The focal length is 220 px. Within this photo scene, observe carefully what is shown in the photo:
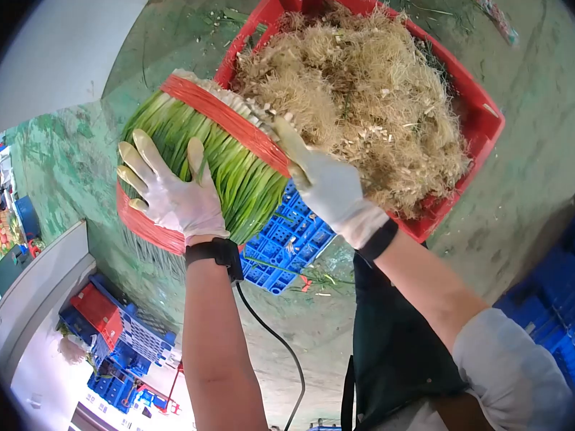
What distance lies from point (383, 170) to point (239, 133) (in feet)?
1.099

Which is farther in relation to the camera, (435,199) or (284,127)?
(435,199)

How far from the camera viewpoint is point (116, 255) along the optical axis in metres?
1.151

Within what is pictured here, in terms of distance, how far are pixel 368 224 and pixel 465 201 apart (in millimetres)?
795

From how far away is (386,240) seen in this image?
0.831ft

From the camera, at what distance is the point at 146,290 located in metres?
1.368

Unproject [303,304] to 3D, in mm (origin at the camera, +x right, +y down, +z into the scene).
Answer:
(76, 465, 1087)

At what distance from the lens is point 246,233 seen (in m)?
0.381

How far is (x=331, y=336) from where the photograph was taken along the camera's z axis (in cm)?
117.0

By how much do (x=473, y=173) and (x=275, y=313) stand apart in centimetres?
111.8

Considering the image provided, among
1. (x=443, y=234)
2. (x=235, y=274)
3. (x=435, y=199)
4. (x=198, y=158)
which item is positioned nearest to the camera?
(x=198, y=158)

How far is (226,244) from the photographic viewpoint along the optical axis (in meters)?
0.293

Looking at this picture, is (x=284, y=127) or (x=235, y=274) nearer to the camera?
(x=284, y=127)

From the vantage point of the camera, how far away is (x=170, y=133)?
24.8 centimetres

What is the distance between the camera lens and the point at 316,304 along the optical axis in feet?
3.521

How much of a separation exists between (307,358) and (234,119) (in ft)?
5.040

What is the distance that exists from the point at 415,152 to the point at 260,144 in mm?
312

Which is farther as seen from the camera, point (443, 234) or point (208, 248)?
point (443, 234)

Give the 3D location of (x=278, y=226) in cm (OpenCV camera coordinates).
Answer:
(-2.2, 2.8, 54.8)

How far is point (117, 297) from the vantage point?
4.887 ft

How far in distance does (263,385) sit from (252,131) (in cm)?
263.0

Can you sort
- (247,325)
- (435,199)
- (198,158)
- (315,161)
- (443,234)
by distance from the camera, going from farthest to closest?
(247,325) → (443,234) → (435,199) → (315,161) → (198,158)

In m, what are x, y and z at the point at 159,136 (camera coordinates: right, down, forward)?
(-0.173, -0.105, 0.246)
